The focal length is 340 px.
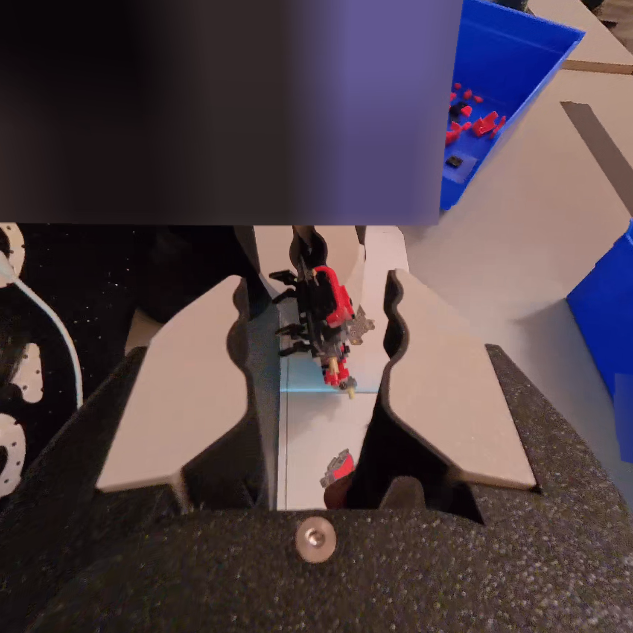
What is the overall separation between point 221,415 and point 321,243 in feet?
0.589

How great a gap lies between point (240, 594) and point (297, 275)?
0.170m

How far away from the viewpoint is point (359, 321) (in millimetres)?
259

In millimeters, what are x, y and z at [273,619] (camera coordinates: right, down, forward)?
(-5, 37, 44)

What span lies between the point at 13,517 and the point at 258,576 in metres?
0.043

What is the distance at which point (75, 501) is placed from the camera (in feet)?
0.198

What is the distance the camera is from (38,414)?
0.194 meters

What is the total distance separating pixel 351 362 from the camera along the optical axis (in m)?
0.296

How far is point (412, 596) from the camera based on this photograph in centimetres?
4.6

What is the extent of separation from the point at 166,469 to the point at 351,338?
19.1 cm

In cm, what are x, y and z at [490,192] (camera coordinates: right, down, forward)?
(22.0, -15.8, 41.9)

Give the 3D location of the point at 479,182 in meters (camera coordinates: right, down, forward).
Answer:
(0.209, -0.172, 0.425)

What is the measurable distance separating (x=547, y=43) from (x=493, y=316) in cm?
38.6

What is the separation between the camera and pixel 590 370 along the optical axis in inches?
12.45

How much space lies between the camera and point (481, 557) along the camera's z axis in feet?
0.160

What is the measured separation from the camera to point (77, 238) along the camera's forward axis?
22.0 centimetres

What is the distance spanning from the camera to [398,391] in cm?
7.8
